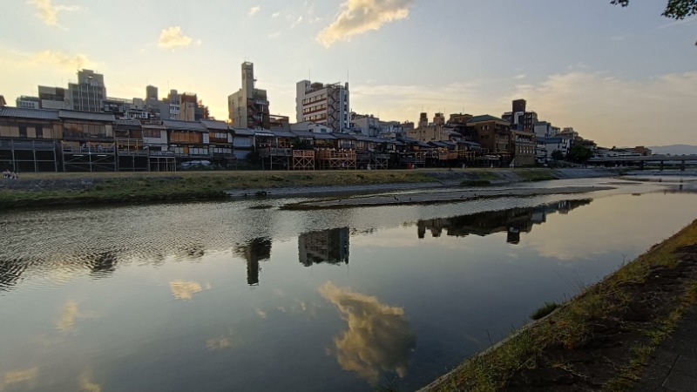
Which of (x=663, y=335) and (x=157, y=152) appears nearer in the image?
(x=663, y=335)

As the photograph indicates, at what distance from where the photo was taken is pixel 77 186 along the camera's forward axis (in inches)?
1377

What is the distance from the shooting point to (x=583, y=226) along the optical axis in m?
24.7

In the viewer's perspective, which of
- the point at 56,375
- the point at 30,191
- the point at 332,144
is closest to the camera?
the point at 56,375

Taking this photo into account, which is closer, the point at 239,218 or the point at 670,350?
the point at 670,350

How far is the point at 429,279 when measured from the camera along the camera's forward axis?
43.7 feet

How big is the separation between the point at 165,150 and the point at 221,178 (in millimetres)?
19491

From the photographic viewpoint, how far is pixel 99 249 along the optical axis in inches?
705

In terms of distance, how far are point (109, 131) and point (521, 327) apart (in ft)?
206

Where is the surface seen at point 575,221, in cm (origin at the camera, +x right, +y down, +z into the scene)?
(1832, 207, 2716)

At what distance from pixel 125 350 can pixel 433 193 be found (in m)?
41.4

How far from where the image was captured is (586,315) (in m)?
7.50

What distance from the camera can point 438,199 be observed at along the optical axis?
131 ft

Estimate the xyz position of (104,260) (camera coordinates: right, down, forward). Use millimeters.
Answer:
(-11636, 3102, 16078)

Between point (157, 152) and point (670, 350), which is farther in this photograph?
point (157, 152)

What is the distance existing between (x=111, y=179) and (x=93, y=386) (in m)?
37.8

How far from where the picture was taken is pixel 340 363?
25.2 feet

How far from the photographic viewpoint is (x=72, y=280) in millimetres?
13531

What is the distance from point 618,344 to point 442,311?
481 cm

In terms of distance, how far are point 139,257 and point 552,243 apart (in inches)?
884

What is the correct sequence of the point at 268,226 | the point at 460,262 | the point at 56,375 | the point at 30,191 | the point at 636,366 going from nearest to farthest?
the point at 636,366, the point at 56,375, the point at 460,262, the point at 268,226, the point at 30,191

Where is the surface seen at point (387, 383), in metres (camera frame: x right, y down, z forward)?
(0.79, 3.83, 6.87)

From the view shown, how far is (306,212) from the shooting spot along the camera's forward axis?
99.0 ft
